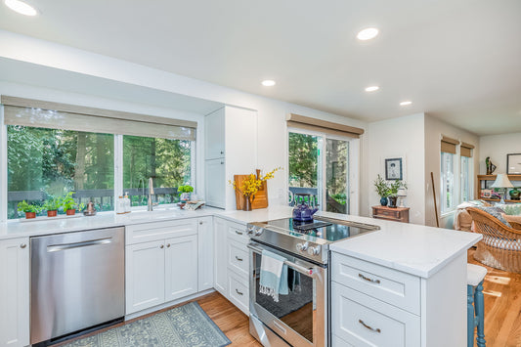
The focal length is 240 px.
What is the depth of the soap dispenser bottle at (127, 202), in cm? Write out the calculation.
Edges: (126, 191), (128, 212)
True size: about 23.3 cm
Apparent size = sqrt((128 - 126)^2 + (212 - 191)^2) = 21 px
Distance = focal length * true size / apparent size = 240 * 23.3 / 21 = 266.3 cm
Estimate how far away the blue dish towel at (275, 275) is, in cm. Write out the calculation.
Edges: (274, 253), (274, 301)
True size: about 34.2 cm
Apparent size = 301 - 253 = 48 px
Distance = focal length * true size / apparent size = 240 * 34.2 / 48 = 171.0 cm
